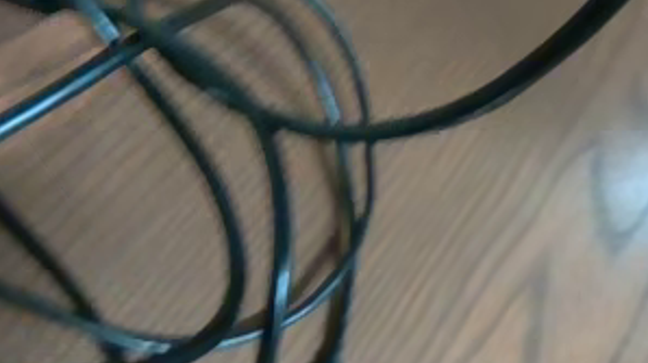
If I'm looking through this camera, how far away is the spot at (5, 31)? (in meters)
It's roughly 0.254 m from the lens.
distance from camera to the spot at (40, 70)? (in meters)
Somewhere near 0.254 m.
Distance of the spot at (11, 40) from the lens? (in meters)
0.254 m or so.
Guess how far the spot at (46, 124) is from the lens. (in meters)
0.248 m from the camera.
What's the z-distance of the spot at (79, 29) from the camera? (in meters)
I'd say 0.266 m.
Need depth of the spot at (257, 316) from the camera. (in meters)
Somewhere near 0.254 m.
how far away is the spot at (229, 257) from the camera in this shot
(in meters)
I'd say 0.257 m.
